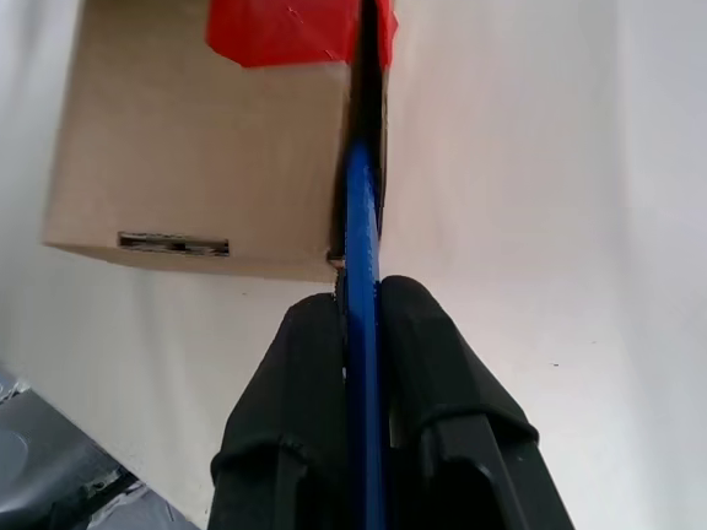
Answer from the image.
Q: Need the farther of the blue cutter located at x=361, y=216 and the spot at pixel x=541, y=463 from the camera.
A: the blue cutter located at x=361, y=216
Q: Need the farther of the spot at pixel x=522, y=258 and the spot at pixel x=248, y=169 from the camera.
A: the spot at pixel x=522, y=258
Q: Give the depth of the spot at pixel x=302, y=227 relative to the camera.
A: 4.3 inches
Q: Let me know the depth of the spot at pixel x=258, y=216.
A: 4.4 inches
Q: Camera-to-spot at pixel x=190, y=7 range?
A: 4.7 inches
